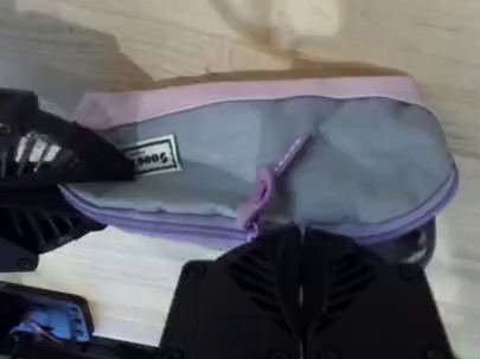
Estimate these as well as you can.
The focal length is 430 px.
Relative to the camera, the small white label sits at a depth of 0.241 metres.
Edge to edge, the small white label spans 0.025 metres.
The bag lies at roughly 0.223 metres from the camera.
